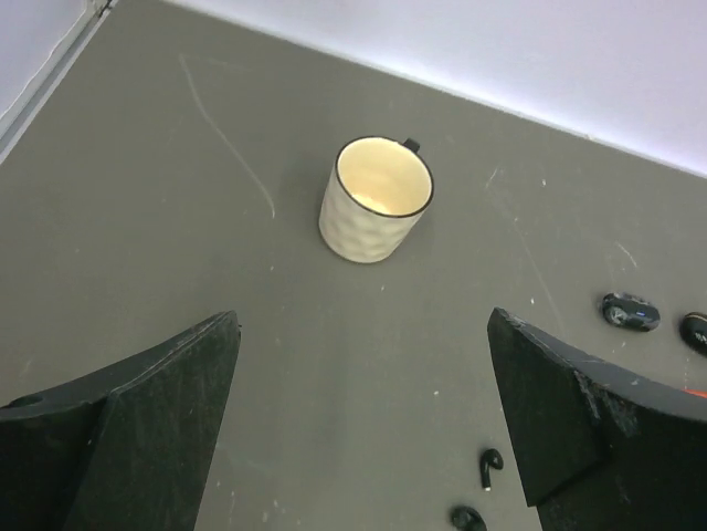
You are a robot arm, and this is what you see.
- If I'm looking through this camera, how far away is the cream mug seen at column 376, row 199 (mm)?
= 425
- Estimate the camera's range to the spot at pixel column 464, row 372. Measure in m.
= 0.395
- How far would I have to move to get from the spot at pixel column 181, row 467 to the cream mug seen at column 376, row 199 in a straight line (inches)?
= 13.6
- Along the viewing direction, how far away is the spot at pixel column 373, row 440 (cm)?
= 34.2
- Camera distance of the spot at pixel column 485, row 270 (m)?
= 0.460
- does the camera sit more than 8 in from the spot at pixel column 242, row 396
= Yes
